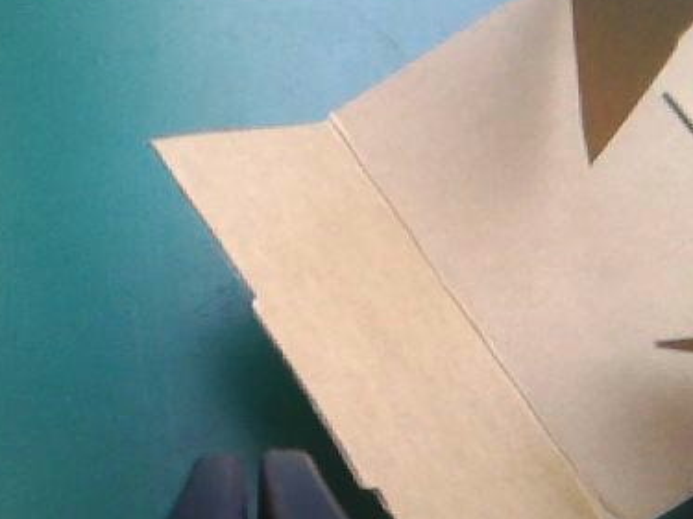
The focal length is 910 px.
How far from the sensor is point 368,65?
1.460ft

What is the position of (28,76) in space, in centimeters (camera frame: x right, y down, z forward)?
(-15.2, -8.8, 42.8)

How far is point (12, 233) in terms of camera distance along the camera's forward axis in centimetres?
40.1

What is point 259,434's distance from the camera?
1.250ft

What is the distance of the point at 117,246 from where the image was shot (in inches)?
15.87

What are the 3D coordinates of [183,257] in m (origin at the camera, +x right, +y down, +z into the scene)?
(-0.073, -0.001, 0.404)

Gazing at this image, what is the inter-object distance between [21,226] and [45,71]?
81 mm

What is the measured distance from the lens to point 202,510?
0.097m

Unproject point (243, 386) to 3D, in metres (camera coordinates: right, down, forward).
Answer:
(-0.044, 0.055, 0.387)

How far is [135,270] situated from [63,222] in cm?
4.1

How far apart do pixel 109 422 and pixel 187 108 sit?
0.501ft

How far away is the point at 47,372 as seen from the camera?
1.250ft

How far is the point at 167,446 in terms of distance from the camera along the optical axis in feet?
1.232

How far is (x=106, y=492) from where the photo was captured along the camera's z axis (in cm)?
36.7

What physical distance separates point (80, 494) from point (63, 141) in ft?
0.535

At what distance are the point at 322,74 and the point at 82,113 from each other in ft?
0.380

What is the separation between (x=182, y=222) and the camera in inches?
16.13

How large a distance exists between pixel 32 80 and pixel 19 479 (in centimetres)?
18.9
